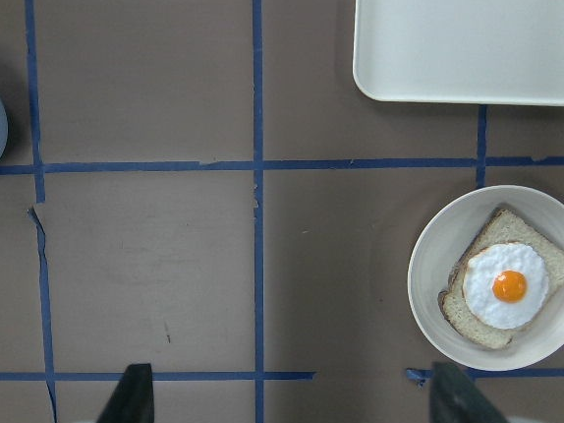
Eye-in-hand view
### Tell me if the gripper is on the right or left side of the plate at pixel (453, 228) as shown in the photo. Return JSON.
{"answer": "left"}

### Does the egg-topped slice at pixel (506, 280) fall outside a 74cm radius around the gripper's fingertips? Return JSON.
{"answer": false}

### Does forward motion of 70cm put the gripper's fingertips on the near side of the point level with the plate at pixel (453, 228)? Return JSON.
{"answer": false}

